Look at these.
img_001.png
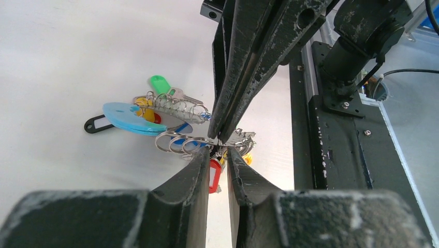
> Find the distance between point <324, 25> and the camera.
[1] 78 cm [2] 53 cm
[2]
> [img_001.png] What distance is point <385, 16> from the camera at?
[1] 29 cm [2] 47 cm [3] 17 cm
[1]
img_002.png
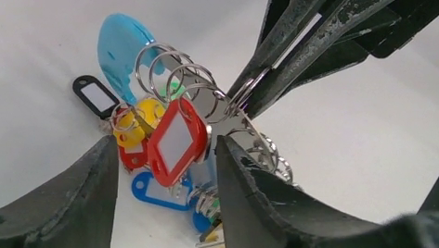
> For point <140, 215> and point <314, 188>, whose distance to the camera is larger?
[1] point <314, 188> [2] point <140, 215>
[1]
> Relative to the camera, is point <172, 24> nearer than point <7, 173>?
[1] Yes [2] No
[2]
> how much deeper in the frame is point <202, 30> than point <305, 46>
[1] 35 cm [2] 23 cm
[2]
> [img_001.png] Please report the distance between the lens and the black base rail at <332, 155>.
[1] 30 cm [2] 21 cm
[1]
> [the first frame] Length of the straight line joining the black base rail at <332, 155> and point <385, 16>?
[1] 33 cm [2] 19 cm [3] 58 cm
[2]
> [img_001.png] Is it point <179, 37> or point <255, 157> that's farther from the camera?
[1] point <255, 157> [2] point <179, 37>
[2]
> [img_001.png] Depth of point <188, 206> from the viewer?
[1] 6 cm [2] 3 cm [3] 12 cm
[1]
